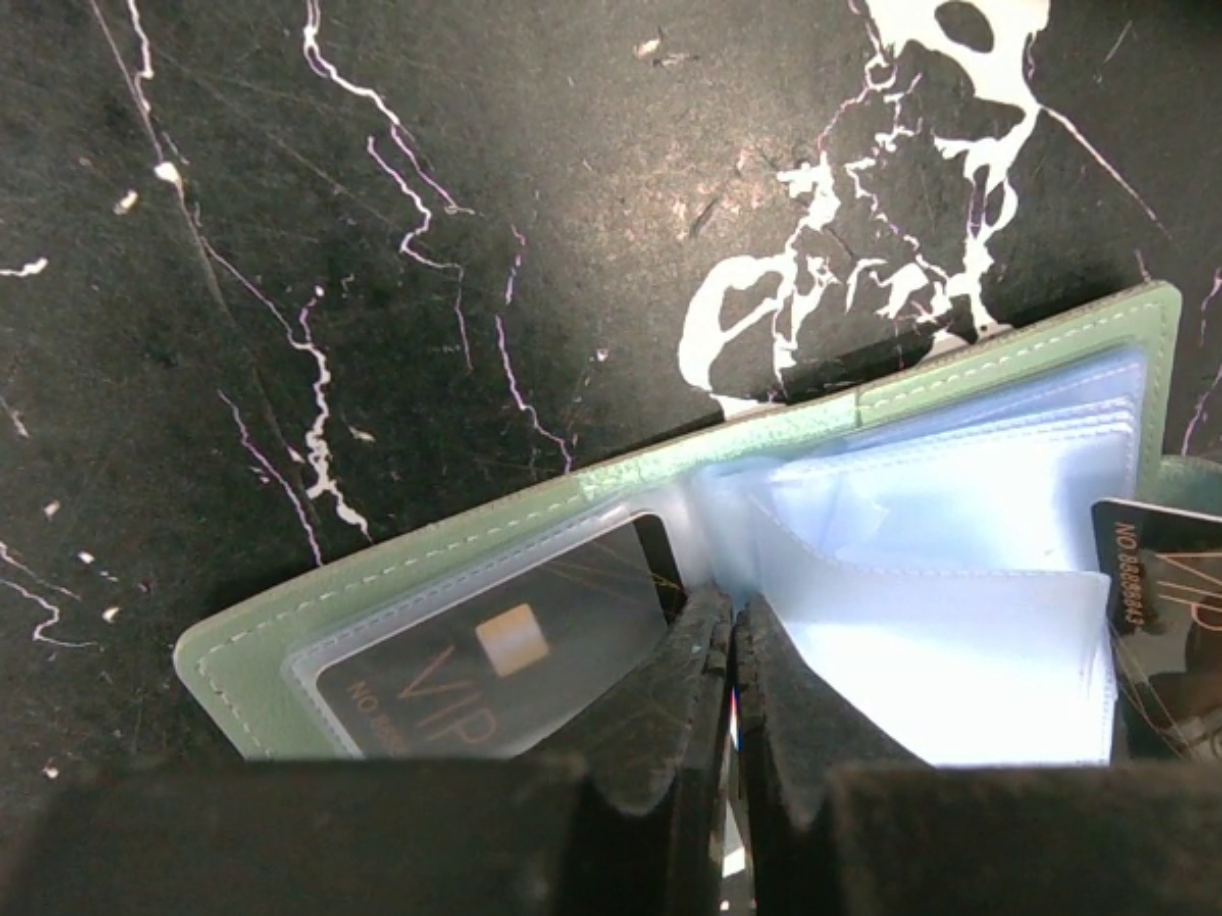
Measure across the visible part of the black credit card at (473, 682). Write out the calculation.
True size: about 5.6 cm
Edges: (354, 743), (678, 578)
Size in the image = sqrt((678 - 354)^2 + (743 - 578)^2) = 364 px
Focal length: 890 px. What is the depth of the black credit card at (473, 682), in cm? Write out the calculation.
Distance from the camera = focal length * true size / size in the image = 890 * 5.6 / 364 = 13.7 cm
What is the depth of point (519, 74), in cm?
10.0
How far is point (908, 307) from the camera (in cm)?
13.4
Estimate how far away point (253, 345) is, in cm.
10.5
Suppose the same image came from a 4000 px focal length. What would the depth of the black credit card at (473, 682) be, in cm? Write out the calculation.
Distance from the camera = focal length * true size / size in the image = 4000 * 5.6 / 364 = 61.5 cm
